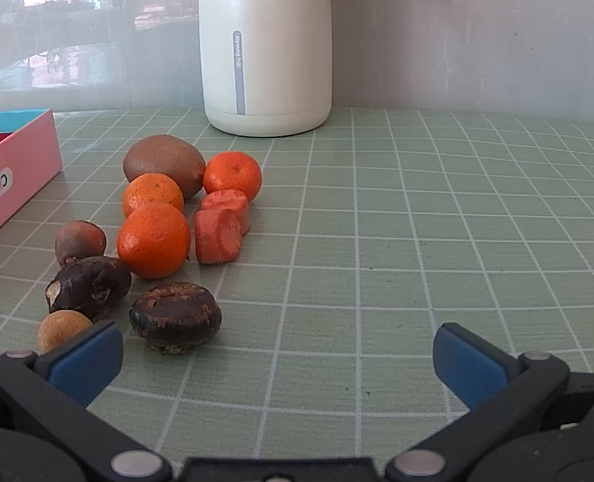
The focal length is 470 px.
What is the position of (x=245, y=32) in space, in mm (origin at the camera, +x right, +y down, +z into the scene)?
(-44, -180, 386)

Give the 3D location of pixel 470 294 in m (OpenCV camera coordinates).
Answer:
(0.092, 0.029, 0.243)

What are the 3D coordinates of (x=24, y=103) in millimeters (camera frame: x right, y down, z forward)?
(-390, -193, 587)

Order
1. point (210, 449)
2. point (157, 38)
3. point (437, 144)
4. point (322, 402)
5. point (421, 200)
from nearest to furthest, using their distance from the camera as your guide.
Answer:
1. point (210, 449)
2. point (322, 402)
3. point (421, 200)
4. point (437, 144)
5. point (157, 38)

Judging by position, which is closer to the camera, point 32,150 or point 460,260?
point 460,260

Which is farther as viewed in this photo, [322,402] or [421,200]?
[421,200]

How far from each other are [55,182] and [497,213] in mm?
349

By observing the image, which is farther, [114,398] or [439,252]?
[439,252]

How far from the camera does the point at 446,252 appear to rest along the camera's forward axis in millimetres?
277

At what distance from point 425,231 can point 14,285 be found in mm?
255

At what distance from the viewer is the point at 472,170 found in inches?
14.72

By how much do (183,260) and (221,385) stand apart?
3.13 inches

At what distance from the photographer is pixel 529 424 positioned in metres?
0.070

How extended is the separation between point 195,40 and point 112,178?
243mm

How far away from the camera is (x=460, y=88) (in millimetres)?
517

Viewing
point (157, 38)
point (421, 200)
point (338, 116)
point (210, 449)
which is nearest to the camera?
point (210, 449)

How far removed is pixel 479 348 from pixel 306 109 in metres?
0.358

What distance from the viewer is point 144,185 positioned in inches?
11.06

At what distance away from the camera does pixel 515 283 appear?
0.814 ft

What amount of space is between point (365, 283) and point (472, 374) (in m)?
0.146

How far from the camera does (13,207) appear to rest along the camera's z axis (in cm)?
31.7

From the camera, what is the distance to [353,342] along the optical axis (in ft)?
0.707

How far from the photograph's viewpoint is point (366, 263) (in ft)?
0.885
